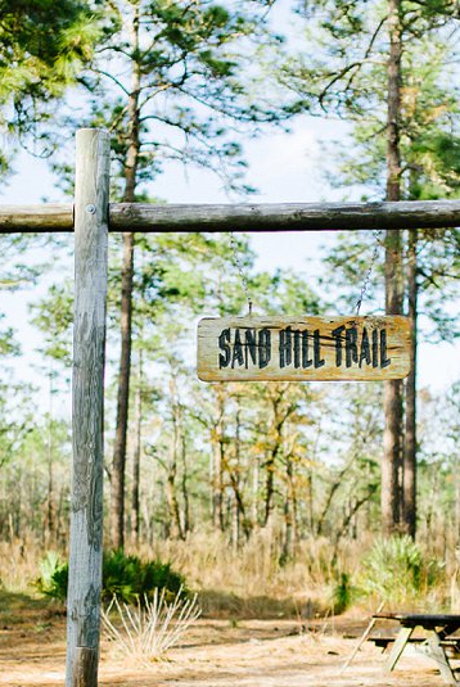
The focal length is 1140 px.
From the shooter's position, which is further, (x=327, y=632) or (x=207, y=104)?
(x=207, y=104)

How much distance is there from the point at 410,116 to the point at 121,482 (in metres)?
7.87

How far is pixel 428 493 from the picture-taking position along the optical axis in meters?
39.3

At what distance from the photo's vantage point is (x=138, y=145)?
1914 centimetres

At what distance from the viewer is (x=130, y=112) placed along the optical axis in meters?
18.9

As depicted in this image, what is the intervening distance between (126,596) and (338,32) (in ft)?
32.3

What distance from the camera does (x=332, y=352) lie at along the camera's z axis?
4894mm

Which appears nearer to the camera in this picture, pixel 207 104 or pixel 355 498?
pixel 207 104

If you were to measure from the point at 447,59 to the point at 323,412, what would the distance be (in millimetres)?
10662

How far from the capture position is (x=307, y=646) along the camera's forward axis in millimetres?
11770

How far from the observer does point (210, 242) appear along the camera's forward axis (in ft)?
71.1

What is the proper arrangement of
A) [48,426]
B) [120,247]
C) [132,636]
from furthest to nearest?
1. [48,426]
2. [120,247]
3. [132,636]

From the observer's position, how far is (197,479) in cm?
3550

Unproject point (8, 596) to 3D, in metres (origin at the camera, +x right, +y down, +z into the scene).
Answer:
(-3.17, 3.61, 16.15)

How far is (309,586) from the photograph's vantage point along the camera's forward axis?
55.0ft

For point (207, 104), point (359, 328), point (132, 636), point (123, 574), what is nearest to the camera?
point (359, 328)

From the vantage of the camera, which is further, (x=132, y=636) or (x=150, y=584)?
(x=150, y=584)

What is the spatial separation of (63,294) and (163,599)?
15024mm

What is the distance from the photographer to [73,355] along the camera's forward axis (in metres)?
5.00

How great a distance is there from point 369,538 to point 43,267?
11.0m

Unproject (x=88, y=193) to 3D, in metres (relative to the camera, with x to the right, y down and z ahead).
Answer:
(-0.61, -0.63, 5.14)

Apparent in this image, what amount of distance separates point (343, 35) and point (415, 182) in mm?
2875

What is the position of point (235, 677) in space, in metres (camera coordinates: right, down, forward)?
(0.04, 2.98, 9.95)
